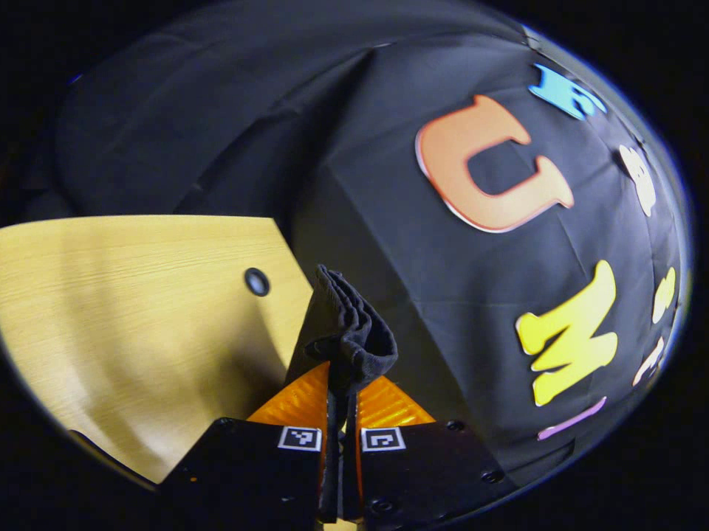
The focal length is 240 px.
how far between the spot at (204, 200) and the spot at (396, 120)
1. 12.5 inches
2. 7.9 inches
3. 19.6 inches
3

Give the depth of the spot at (224, 150) relative to the camera.
1. 16.1 inches
2. 10.5 inches
1

How far away does the spot at (396, 120) sit from the point where this was shot?
1. 1.8 inches
2. 7.4 inches
3. 14.9 inches
4. 3.7 inches
3

For the spot at (330, 428) and the spot at (204, 200), whose distance to the camera is larger?
1. the spot at (330, 428)
2. the spot at (204, 200)
2

How far does the camera sit from the spot at (403, 133)?
1. 36.2 inches
2. 15.3 inches
3. 23.5 inches
2

